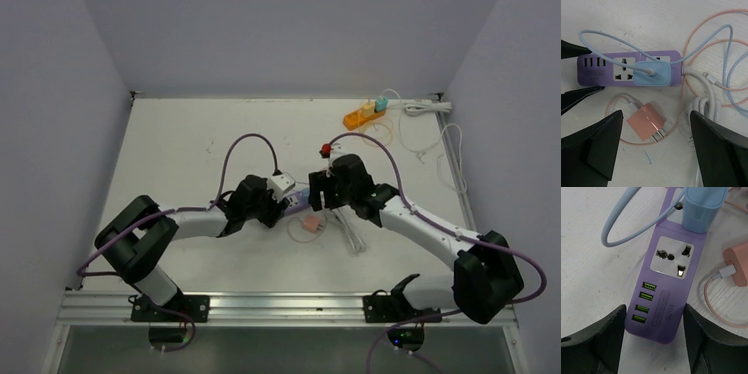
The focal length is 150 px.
Test item: indicate whether the purple strip at column 669, row 288 is located left or right of the gripper.
a. left
b. right
Answer: b
